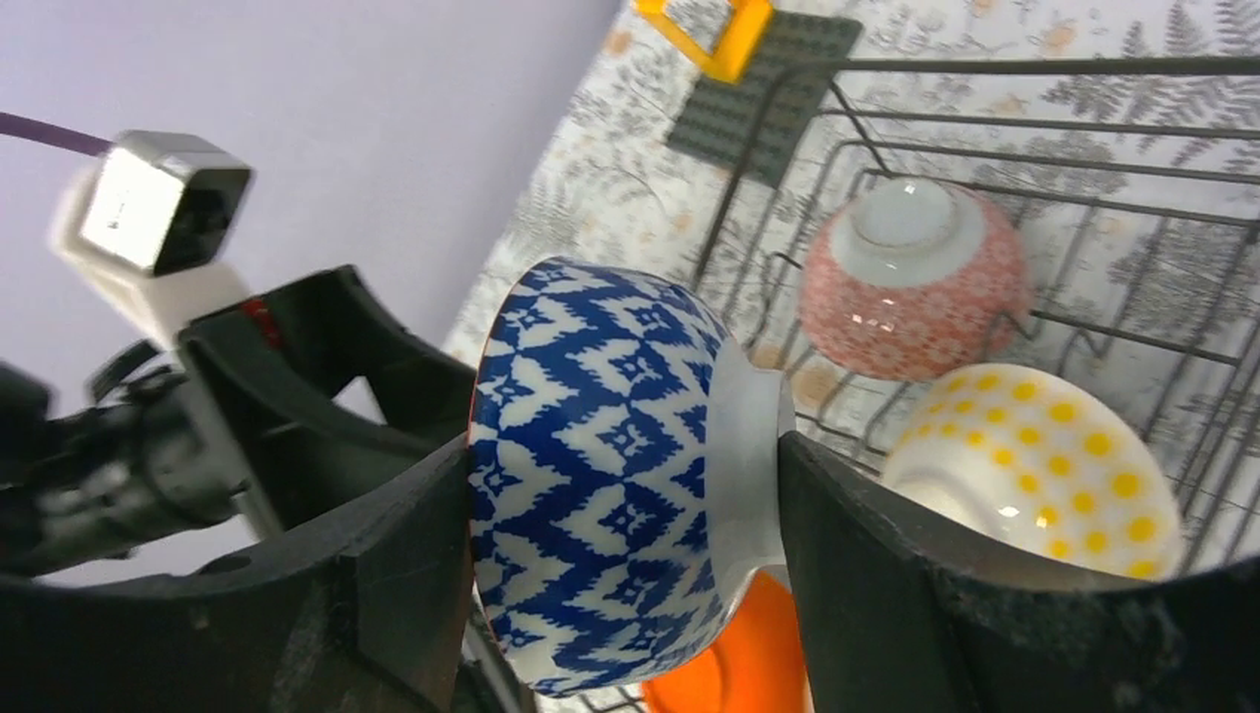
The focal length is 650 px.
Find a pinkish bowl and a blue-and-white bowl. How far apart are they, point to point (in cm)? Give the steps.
Pinkish bowl: pixel (916, 266), depth ≈ 29.1 cm
Blue-and-white bowl: pixel (632, 419), depth ≈ 11.6 cm
Gap across the image ≈ 13.9 cm
Depth gap = 29.1 − 11.6 = 17.5 cm
Total distance = √(gap across the image² + depth gap²) = √(13.9² + 17.5²) = 22.3 cm
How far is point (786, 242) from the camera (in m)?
0.461
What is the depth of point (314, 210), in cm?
63.5
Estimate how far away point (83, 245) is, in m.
0.208
